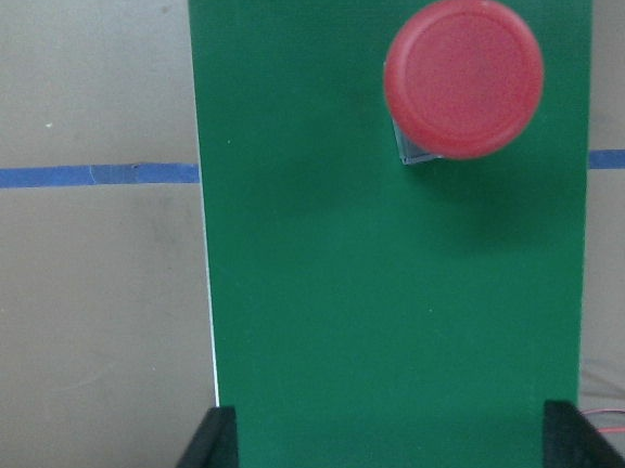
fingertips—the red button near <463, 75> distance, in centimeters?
10cm
